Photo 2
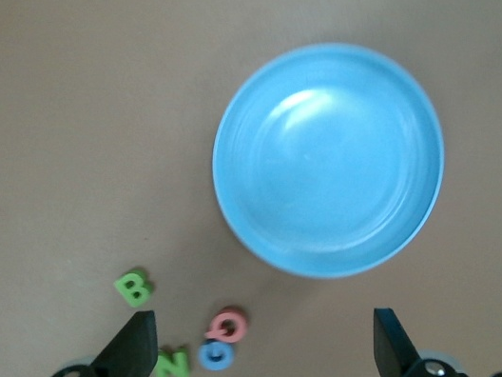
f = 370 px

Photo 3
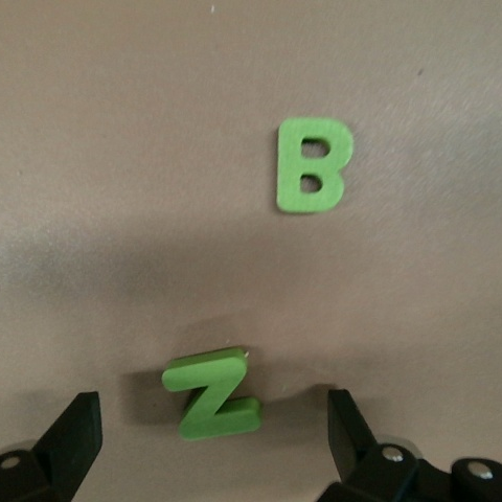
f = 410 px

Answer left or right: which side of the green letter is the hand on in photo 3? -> Left
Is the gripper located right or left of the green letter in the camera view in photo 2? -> Right
